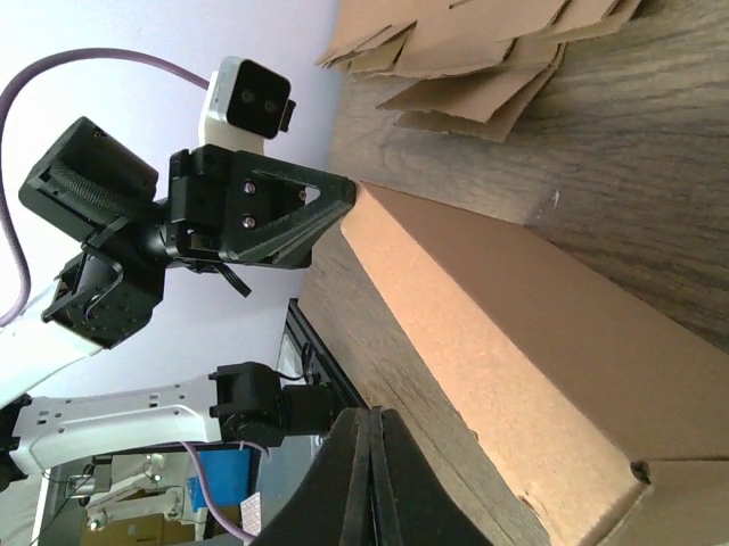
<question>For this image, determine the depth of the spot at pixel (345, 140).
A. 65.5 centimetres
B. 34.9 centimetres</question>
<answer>A</answer>
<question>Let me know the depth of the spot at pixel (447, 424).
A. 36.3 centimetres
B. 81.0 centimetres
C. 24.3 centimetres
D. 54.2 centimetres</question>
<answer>A</answer>
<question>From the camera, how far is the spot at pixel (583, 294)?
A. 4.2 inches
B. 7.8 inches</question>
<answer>B</answer>
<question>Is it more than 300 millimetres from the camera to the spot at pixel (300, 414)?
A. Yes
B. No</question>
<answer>A</answer>
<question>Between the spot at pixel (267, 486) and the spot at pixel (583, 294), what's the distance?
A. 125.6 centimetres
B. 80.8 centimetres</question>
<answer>B</answer>
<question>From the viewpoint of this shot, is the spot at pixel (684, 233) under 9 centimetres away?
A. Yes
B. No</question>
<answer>B</answer>
